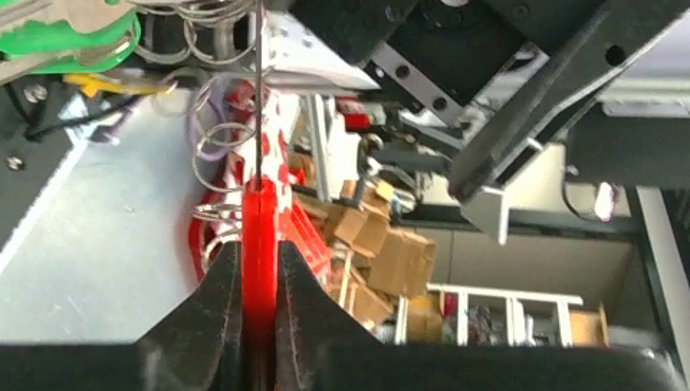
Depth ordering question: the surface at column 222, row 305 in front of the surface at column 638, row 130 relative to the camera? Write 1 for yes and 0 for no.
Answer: 1
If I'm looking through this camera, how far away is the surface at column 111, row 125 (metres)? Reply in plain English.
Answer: 0.542 m.
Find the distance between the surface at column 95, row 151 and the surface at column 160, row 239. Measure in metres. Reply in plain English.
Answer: Close to 0.166 m.
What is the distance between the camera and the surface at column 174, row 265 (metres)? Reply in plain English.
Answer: Somewhere near 0.708 m.
